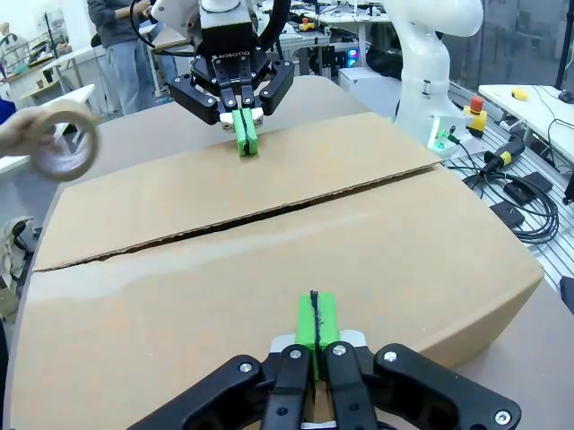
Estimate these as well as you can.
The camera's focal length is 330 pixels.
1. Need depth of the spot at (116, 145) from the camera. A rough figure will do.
about 23 inches
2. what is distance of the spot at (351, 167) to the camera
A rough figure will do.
about 10 inches
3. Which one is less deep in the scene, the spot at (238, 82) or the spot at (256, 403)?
the spot at (256, 403)
